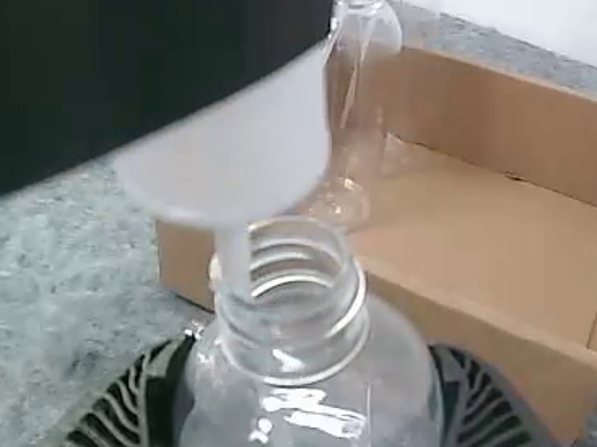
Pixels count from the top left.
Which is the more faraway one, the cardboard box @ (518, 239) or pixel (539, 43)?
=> pixel (539, 43)
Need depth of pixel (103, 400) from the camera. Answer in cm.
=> 11.0cm
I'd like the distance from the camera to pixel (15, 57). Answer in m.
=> 0.049m
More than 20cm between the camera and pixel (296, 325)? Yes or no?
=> no
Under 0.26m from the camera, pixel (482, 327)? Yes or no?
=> yes
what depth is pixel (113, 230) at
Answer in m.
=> 0.308m
